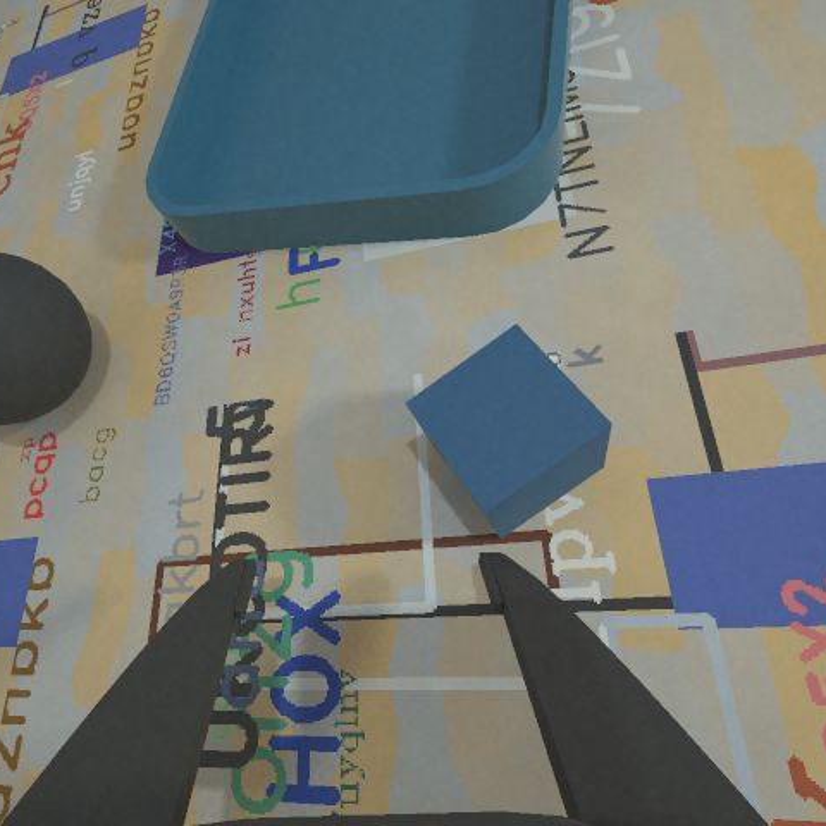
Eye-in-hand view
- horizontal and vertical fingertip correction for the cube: right 3.9 centimeters, then up 3.6 centimeters
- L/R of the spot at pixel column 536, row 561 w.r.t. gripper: right
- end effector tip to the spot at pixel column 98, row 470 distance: 14.4 centimeters
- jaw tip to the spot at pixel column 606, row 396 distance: 9.7 centimeters
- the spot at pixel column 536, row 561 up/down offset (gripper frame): down 1.1 centimeters
